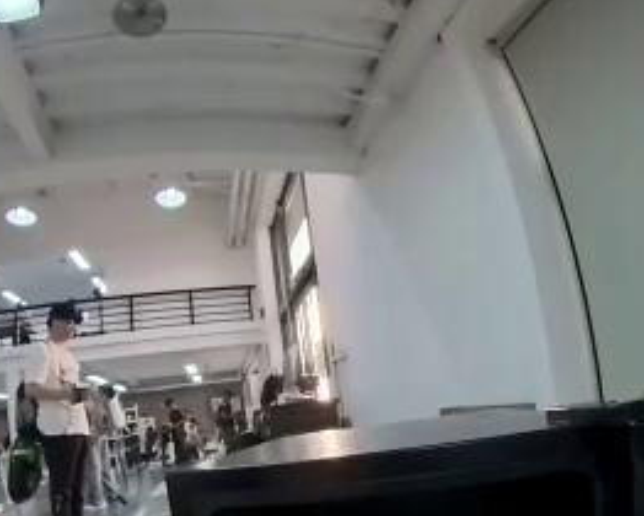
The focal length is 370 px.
The z-distance from the camera to the spot at (610, 323) is 4 feet.
The z-distance from the camera to the spot at (492, 396) is 5 feet.
From the lens, the spot at (148, 104) is about 8 feet away.
The depth at the spot at (136, 106) is 8 feet.
